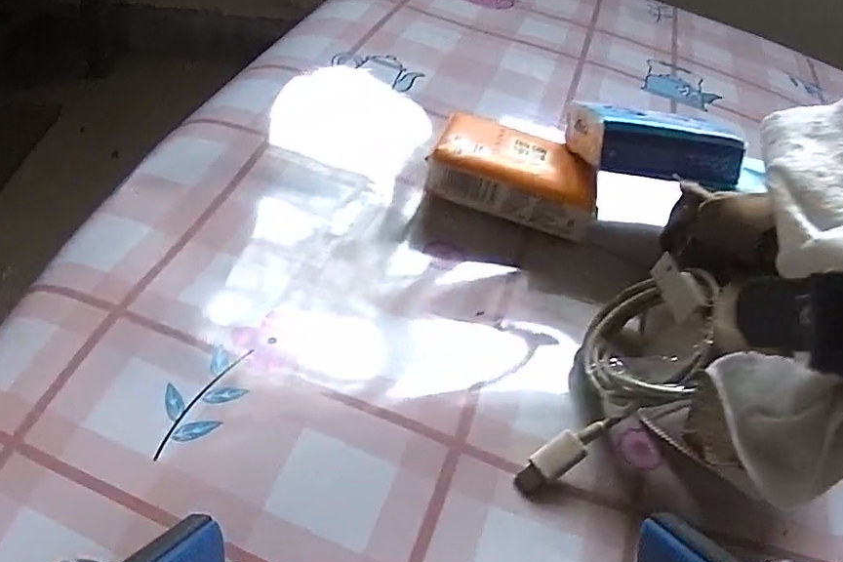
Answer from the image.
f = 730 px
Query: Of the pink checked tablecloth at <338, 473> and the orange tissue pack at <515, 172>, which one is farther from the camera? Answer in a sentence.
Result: Out of the orange tissue pack at <515, 172> and the pink checked tablecloth at <338, 473>, the one further from the camera is the orange tissue pack.
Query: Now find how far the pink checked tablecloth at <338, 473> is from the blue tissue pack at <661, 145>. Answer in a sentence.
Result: The distance of the blue tissue pack at <661, 145> from the pink checked tablecloth at <338, 473> is about 0.193 m.
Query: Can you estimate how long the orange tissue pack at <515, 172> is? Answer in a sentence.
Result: The longest visible dimension of the orange tissue pack at <515, 172> is 0.073 m.
